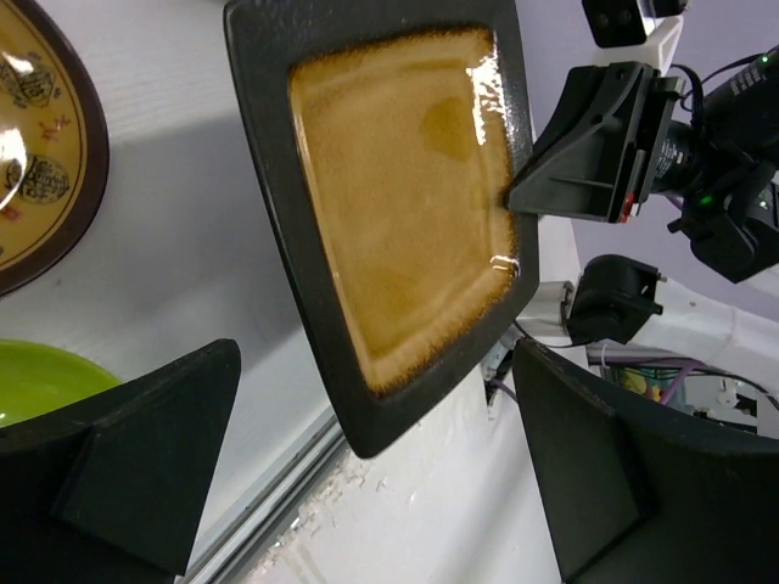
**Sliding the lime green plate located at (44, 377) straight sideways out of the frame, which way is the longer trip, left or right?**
right

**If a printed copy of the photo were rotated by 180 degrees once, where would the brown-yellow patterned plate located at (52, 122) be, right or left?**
right

